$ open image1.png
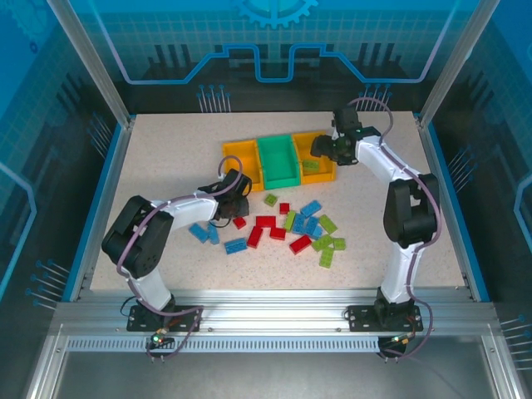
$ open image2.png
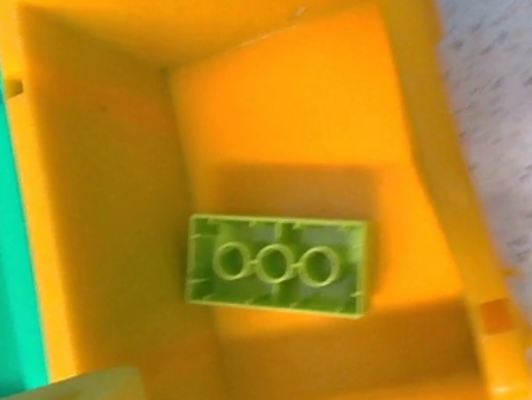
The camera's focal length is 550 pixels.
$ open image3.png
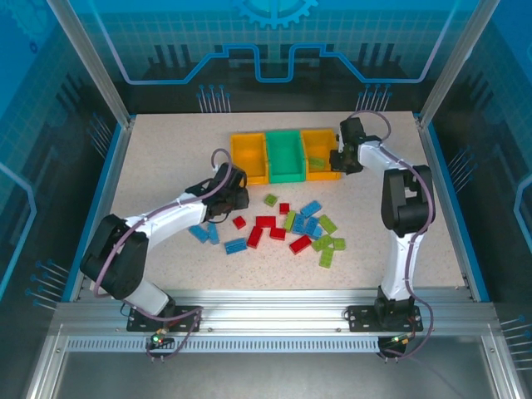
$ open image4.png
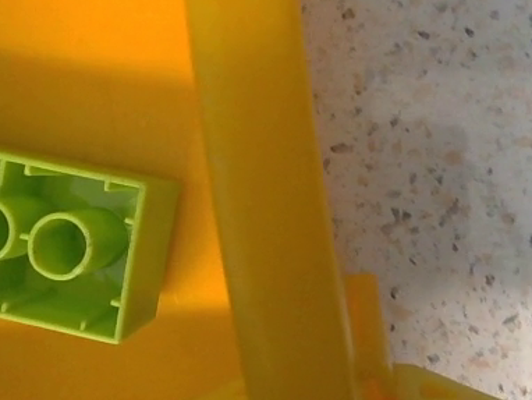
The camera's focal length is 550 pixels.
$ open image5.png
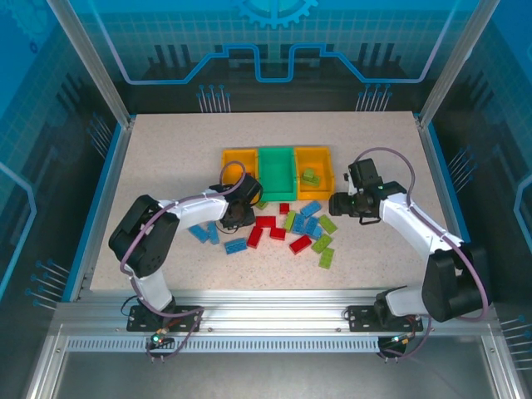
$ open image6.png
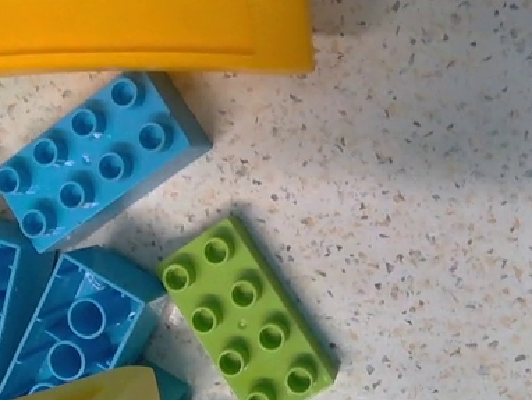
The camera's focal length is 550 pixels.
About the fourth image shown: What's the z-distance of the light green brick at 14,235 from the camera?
11.8 cm.
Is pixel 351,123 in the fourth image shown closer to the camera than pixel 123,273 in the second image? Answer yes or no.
Yes.
